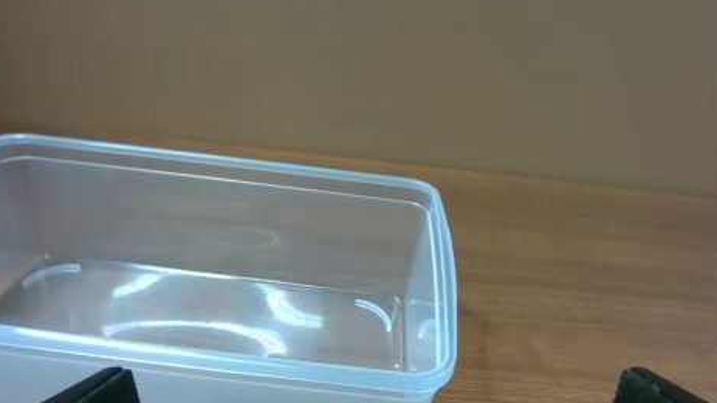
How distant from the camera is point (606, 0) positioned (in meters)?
0.53

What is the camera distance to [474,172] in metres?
0.62

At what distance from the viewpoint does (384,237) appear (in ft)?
1.21

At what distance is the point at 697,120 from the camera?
0.58m

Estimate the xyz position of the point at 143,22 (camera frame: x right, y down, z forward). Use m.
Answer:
(-0.245, -0.204, 0.587)

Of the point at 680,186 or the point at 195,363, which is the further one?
the point at 680,186

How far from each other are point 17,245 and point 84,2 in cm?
32.4

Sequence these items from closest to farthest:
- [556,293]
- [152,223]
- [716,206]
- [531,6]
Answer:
1. [152,223]
2. [556,293]
3. [531,6]
4. [716,206]

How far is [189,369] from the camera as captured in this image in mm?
201

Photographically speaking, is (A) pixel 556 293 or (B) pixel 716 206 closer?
(A) pixel 556 293

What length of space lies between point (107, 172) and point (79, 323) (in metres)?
0.11

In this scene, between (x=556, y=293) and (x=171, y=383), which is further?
(x=556, y=293)

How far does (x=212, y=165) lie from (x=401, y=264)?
0.15 meters

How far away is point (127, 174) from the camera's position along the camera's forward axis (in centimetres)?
36.8

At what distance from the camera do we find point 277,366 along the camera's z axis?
0.20 meters

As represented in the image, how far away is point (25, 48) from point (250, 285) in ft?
1.50

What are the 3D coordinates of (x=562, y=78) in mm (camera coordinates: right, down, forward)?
(236, -142, 572)

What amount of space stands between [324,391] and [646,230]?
18.14 inches

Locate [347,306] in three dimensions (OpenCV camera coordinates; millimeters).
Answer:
(-8, 80, 382)

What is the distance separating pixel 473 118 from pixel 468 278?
0.25 metres

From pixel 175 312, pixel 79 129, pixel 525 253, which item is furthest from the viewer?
pixel 79 129

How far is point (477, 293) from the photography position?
1.334 ft

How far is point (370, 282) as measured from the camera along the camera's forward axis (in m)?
0.39
